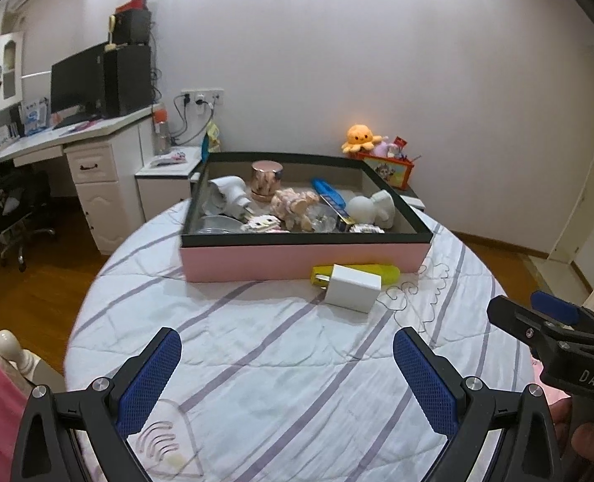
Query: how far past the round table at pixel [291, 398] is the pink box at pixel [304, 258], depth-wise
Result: ~8.7 centimetres
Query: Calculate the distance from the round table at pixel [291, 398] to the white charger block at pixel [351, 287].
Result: ~11.5 centimetres
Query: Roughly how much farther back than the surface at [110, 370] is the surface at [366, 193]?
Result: ~29.0 centimetres
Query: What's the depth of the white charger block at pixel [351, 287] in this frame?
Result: ~23.6 centimetres
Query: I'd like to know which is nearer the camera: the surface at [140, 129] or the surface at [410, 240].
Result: The surface at [410, 240]
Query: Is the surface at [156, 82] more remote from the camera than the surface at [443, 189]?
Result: No
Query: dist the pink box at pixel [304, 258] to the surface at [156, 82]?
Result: ~148.3 centimetres
